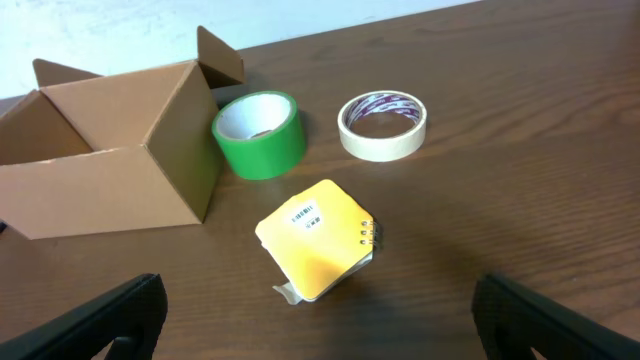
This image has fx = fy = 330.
pixel (43, 18) vs pixel (317, 259), which is further away
A: pixel (317, 259)
B: pixel (43, 18)
B
Depth of pixel (113, 186) from the viewer?
A: 51 centimeters
B: 27 centimeters
B
Is it the case that pixel (305, 159) is closer to the camera than pixel (335, 283)?
A: No
B: Yes
A
